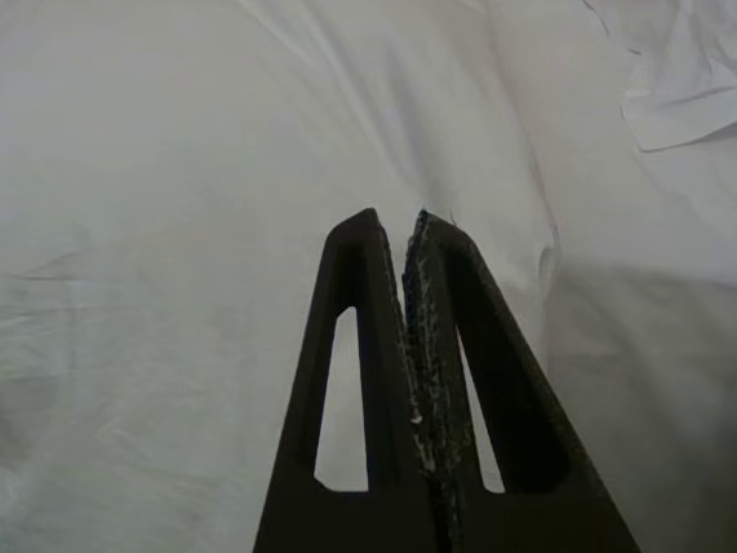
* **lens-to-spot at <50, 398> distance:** 39 centimeters.
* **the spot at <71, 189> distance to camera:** 40 centimeters.
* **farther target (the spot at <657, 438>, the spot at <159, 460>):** The spot at <657, 438>.
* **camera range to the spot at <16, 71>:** 42 centimeters.
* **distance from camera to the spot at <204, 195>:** 40 centimeters.
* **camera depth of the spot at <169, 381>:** 39 centimeters.
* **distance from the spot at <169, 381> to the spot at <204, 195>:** 9 centimeters.
